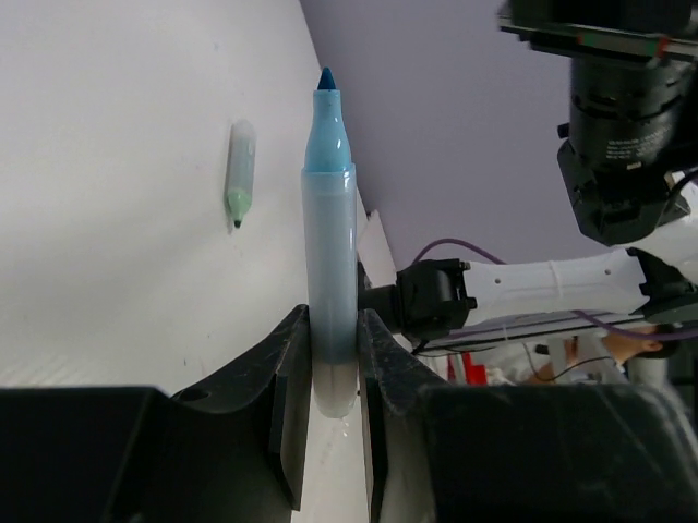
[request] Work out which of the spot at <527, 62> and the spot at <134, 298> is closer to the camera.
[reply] the spot at <134, 298>
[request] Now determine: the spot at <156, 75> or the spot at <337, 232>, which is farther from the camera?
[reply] the spot at <156, 75>
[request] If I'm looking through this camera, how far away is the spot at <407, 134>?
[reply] 72.0 cm
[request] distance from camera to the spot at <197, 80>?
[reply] 32.7 cm
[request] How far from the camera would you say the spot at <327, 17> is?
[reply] 66.6 cm
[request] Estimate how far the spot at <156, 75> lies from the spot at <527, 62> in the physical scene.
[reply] 56.9 cm
